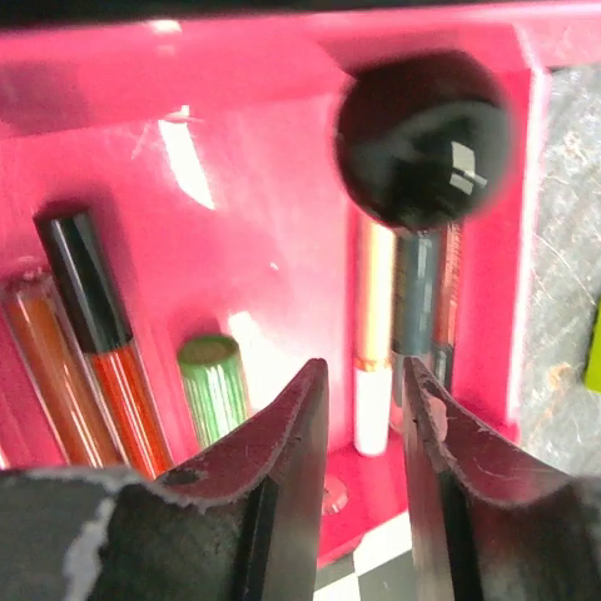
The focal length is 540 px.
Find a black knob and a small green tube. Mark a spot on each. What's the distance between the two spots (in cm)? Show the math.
Black knob: at (422, 138), depth ≈ 8.0 cm
Small green tube: at (213, 386), depth ≈ 16.1 cm
Difference across the image ≈ 7.3 cm
Depth difference = 16.1 - 8.0 = 8.1 cm
Distance = √(difference across the image² + depth difference²) = √(7.3² + 8.1²) = 10.9 cm
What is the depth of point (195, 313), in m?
0.16
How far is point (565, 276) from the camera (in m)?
0.34
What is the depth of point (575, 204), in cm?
33.3
